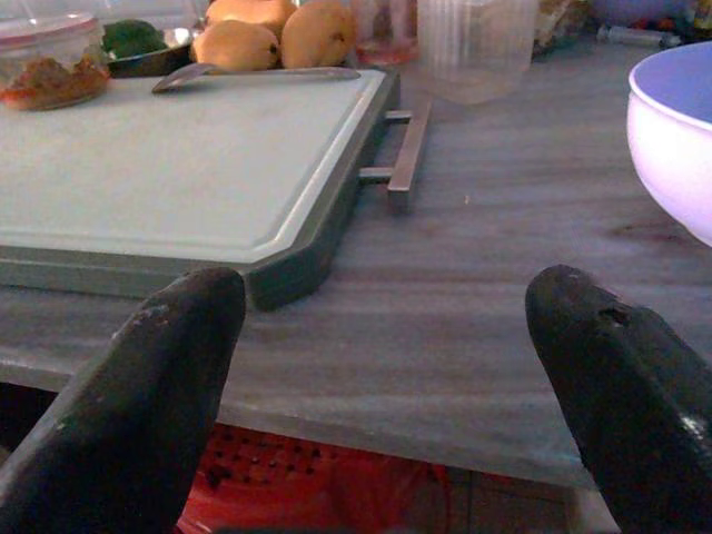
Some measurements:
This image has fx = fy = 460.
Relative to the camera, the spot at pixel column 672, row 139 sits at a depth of 14.8 cm.
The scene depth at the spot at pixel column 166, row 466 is 6.4 cm.
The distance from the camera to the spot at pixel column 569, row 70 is 37.6 cm.
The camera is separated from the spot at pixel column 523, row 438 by 12.7 cm.
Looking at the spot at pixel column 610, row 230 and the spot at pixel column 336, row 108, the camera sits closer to the spot at pixel column 610, row 230.
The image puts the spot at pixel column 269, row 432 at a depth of 14.5 cm.
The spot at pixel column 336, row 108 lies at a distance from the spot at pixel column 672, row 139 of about 20.3 cm.
